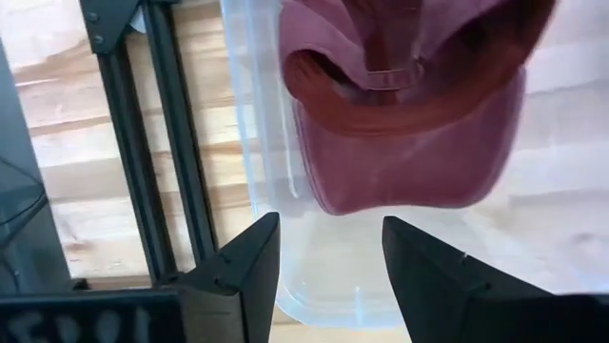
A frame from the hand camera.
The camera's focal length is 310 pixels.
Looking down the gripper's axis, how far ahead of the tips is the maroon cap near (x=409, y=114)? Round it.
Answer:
around 0.16 m
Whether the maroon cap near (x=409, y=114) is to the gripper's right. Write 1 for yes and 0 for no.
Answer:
1
